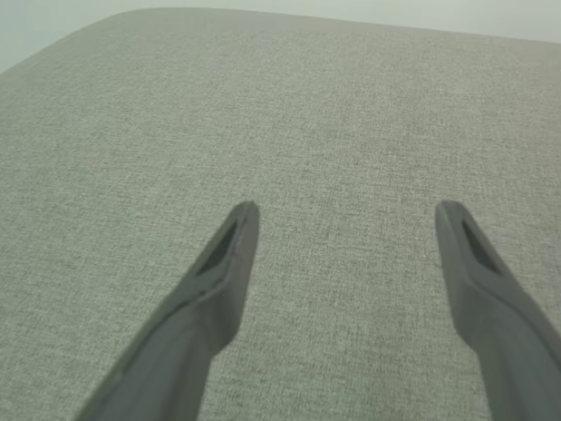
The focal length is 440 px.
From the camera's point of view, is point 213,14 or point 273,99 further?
point 213,14

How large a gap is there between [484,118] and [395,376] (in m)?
0.19

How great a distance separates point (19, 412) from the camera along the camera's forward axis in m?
0.18

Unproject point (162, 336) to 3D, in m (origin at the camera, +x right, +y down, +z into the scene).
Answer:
(-0.019, 0.021, 0.075)

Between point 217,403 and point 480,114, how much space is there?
0.24 m

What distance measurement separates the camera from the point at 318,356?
0.598 ft

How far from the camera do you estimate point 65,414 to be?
7.10 inches

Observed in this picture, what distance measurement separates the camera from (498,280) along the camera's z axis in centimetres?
8.0

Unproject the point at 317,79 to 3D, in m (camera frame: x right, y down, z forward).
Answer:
(0.029, -0.101, 0.336)

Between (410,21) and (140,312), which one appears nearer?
(140,312)

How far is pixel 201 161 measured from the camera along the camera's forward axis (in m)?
0.27

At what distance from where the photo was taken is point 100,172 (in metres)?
0.27

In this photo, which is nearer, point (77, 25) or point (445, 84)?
point (445, 84)

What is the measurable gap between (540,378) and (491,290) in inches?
0.76

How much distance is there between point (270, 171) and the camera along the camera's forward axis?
0.26 metres

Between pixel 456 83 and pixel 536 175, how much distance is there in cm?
11.7

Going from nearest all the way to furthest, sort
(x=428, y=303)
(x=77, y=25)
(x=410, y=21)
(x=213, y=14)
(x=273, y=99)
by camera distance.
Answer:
(x=428, y=303)
(x=273, y=99)
(x=213, y=14)
(x=410, y=21)
(x=77, y=25)

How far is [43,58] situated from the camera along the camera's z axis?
16.59 inches

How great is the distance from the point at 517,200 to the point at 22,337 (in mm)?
247

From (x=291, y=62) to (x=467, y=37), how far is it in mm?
183

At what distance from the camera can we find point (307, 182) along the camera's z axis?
247mm

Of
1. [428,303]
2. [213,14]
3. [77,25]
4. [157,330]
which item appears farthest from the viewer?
[77,25]

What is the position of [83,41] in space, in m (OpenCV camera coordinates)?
(-0.190, -0.165, 0.450)
